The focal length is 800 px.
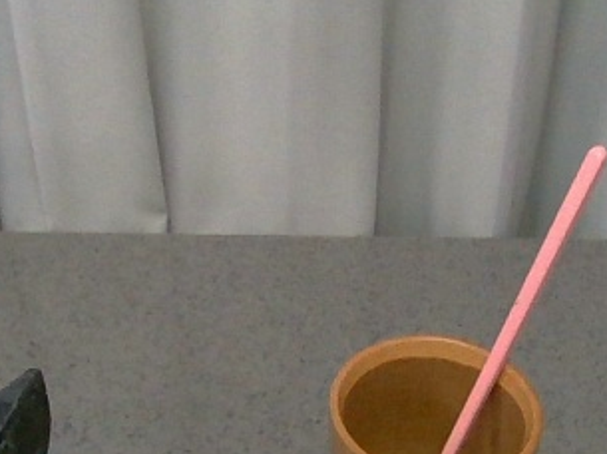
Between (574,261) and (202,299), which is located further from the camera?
(574,261)

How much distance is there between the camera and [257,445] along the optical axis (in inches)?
18.29

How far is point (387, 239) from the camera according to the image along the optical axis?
0.65 metres

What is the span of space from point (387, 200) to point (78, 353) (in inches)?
11.88

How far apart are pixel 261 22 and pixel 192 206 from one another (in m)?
0.18

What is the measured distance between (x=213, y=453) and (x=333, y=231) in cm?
24.8

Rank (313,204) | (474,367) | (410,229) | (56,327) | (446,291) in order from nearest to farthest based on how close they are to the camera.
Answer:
(474,367) → (56,327) → (446,291) → (313,204) → (410,229)

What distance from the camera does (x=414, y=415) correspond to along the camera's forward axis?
352 mm

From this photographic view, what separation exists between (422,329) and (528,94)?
0.696 ft

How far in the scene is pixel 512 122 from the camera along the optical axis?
0.61 metres

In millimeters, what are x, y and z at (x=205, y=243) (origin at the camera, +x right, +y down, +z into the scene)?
(-79, 14, 644)

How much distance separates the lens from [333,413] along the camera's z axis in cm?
30.8

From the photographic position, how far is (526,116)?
63.8 centimetres

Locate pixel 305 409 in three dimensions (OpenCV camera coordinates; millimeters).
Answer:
(1, 112, 490)

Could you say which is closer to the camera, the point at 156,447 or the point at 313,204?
the point at 156,447

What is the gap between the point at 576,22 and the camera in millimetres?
618

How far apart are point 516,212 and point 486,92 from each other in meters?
0.14

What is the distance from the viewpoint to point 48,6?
54.8cm

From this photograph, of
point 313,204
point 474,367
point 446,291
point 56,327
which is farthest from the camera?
point 313,204

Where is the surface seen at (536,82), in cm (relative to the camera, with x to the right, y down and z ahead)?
(18.6, -11.5, 63.2)

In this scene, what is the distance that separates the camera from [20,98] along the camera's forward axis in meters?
0.61

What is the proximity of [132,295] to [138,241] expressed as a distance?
0.240 feet

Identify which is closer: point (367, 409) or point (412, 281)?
point (367, 409)
